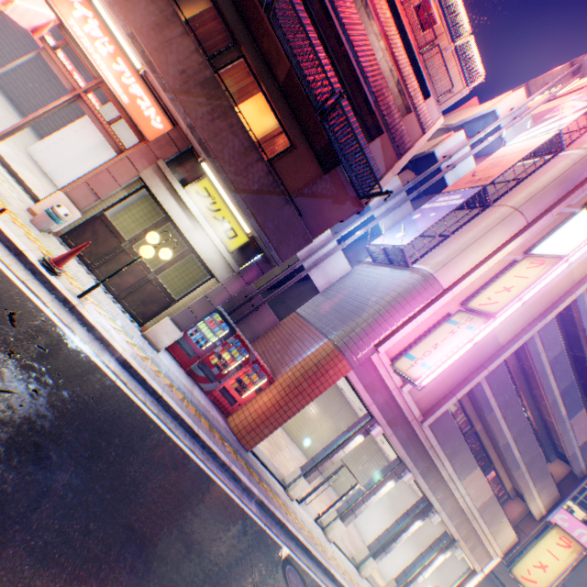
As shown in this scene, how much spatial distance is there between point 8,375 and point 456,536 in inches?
720

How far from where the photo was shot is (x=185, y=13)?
811 centimetres

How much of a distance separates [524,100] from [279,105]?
1640cm

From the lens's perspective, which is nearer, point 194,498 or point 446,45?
point 194,498

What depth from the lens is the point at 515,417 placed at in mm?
13172

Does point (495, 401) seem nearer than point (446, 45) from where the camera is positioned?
Yes

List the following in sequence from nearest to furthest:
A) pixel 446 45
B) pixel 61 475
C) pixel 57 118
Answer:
pixel 61 475, pixel 57 118, pixel 446 45

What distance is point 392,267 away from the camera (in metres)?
12.8

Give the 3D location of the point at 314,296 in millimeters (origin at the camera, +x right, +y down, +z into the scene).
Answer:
(1052, 164, 14969)

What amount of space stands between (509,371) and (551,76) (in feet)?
61.4

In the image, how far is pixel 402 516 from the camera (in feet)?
43.6

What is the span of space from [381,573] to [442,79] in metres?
27.9

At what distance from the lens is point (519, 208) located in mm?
11586

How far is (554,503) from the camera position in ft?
50.1

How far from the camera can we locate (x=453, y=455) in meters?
12.5

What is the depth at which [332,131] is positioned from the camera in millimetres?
7574

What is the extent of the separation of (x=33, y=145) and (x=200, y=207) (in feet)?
25.6

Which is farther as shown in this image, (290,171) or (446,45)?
(446,45)

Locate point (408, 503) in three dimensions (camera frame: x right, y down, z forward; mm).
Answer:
(7384, 13503, 18828)

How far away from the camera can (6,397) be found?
3.75 meters

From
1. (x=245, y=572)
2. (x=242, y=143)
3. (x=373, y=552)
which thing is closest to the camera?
(x=245, y=572)

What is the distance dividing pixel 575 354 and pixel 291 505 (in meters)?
16.3

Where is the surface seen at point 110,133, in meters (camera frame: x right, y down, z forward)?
(-4.86, -4.25, 7.79)
